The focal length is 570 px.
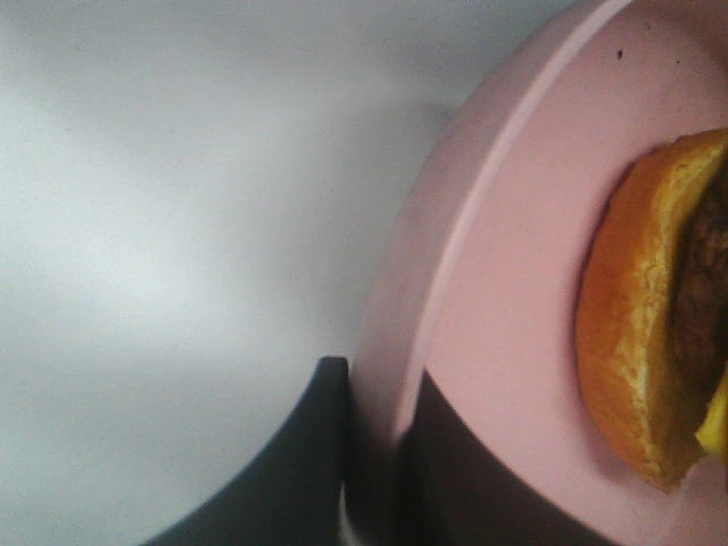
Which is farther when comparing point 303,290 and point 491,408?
point 303,290

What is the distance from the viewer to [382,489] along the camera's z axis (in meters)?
0.090

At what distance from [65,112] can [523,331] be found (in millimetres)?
154

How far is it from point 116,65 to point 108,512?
15.7 cm

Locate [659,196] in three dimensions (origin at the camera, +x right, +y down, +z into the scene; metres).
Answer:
(0.078, -0.014, 0.151)

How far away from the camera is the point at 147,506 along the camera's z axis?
21.6 centimetres

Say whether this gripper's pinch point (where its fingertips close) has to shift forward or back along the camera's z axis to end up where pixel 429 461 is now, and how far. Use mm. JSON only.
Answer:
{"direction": "back", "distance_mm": 41}

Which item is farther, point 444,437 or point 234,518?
point 444,437

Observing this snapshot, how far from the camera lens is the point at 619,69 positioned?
0.484 ft

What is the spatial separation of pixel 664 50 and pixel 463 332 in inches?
3.61

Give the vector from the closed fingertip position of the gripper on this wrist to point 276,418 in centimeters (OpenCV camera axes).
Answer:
(-3.7, 3.9, 11.8)

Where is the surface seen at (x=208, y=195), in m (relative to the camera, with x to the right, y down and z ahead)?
(-0.057, -0.020, 0.207)

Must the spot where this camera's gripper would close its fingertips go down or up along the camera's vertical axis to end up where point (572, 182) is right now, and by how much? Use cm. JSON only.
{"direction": "up", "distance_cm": 5.0}

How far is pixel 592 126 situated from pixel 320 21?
116 mm

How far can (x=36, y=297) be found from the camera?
0.185 metres

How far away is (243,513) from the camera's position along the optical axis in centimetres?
6.5

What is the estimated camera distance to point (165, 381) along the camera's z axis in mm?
211

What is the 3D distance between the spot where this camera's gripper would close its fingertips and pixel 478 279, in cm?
4.3

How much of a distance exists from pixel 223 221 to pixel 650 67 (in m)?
0.146

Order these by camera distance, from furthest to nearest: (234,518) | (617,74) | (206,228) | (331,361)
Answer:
(206,228), (617,74), (331,361), (234,518)

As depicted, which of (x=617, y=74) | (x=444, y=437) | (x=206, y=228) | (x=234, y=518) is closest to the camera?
(x=234, y=518)

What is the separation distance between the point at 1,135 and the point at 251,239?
0.282ft

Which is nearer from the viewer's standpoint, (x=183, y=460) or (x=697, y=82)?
(x=697, y=82)

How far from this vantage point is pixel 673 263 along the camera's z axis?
0.150 meters

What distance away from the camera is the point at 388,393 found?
0.299 feet

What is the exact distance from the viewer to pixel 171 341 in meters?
0.210

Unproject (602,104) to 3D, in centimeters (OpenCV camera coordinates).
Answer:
(6.2, -3.8, 15.0)
